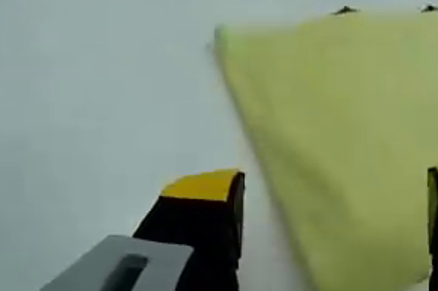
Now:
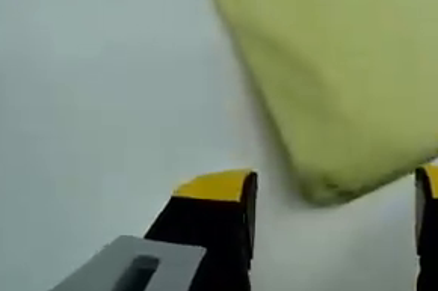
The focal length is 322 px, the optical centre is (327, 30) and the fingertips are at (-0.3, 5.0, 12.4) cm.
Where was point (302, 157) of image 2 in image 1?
[324, 278]
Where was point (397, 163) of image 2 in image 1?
[411, 269]
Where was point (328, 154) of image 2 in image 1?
[347, 273]
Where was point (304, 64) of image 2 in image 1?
[325, 178]
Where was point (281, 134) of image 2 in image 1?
[307, 263]
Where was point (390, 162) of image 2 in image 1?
[403, 268]
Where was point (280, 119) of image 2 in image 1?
[306, 250]
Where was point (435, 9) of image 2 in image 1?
out of view
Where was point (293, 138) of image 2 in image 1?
[318, 264]
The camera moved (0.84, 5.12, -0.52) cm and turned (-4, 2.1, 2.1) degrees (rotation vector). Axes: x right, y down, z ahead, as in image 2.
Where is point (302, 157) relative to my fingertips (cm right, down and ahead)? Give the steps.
In image 1: (324, 278)
Lens distortion: too large to triangulate
Estimated depth ≈ 13.3 cm
Right of the camera ≈ -1.1 cm
Down from the camera ≈ 5.6 cm
From the fingertips = (right, down, depth) − fingertips = (-1.1, 5.6, 13.3) − (-0.3, 5.0, 12.4) = (-0.8, 0.6, 0.9) cm
If I closed now, would that point be between the fingertips? maybe
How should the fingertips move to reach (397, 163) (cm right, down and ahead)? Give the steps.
In image 1: (411, 269)
Lens distortion: too large to triangulate
Estimated depth ≈ 14.7 cm
Right of the camera ≈ 3.5 cm
Down from the camera ≈ 6.6 cm
From the fingertips = (right, down, depth) − fingertips = (3.5, 6.6, 14.7) − (-0.3, 5.0, 12.4) = (3.8, 1.6, 2.3) cm
If I closed now, would that point be between the fingertips? no
